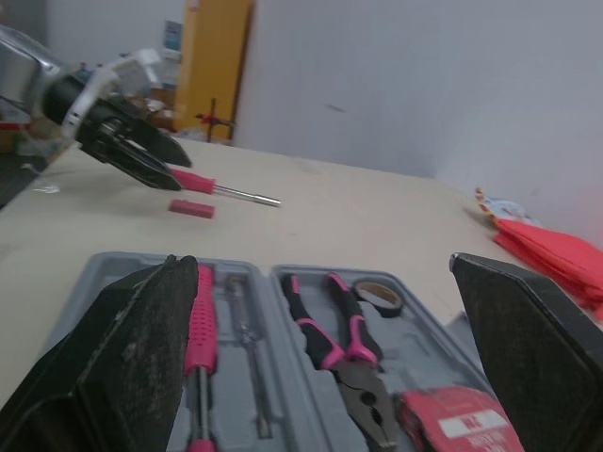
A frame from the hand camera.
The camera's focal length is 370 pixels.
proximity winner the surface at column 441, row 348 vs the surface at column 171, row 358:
The surface at column 171, row 358
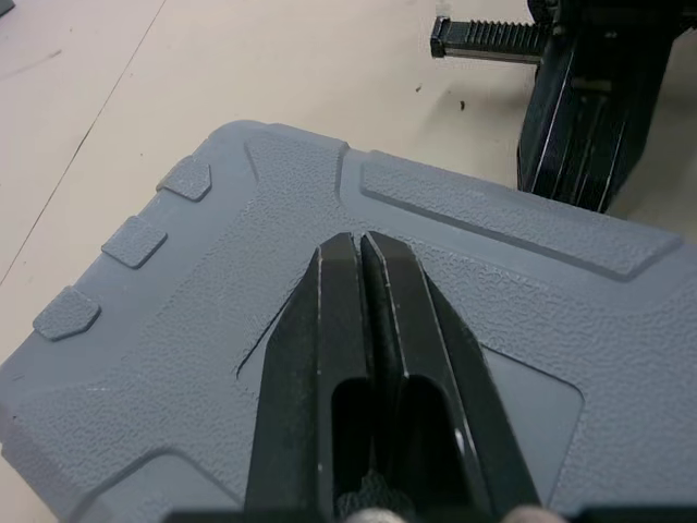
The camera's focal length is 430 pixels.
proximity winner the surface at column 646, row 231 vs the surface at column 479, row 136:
The surface at column 646, row 231
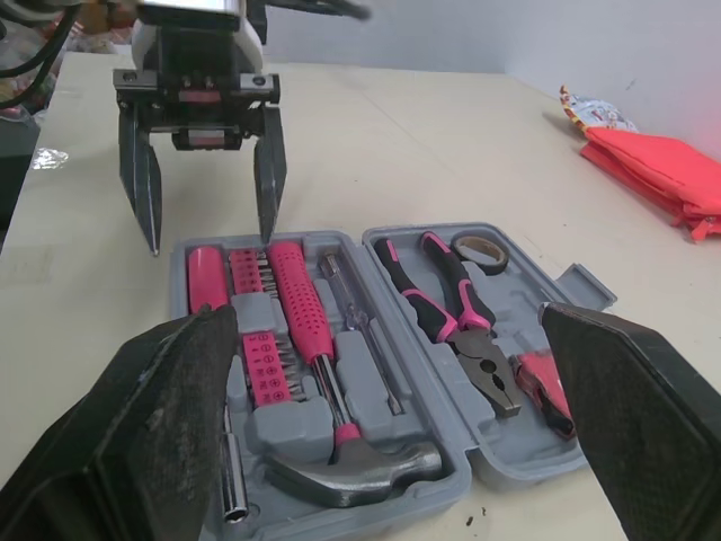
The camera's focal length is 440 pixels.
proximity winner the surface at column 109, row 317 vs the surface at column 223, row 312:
The surface at column 223, row 312
